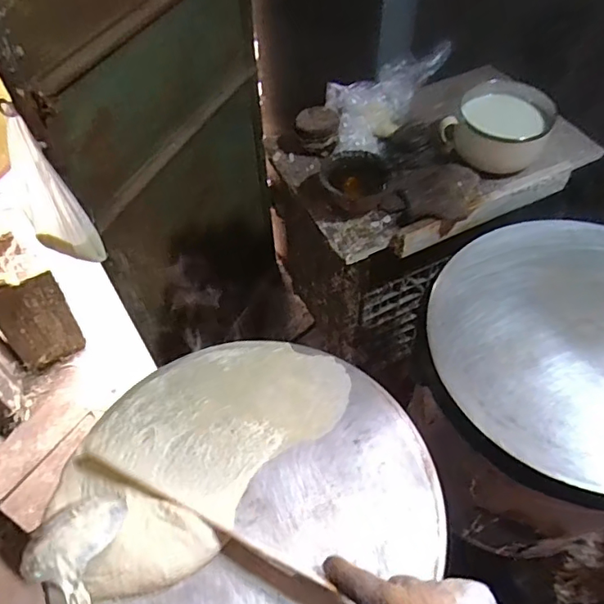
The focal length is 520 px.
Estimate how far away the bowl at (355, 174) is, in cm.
82.6
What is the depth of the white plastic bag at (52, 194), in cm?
86.4
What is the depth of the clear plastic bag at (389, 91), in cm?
89.0
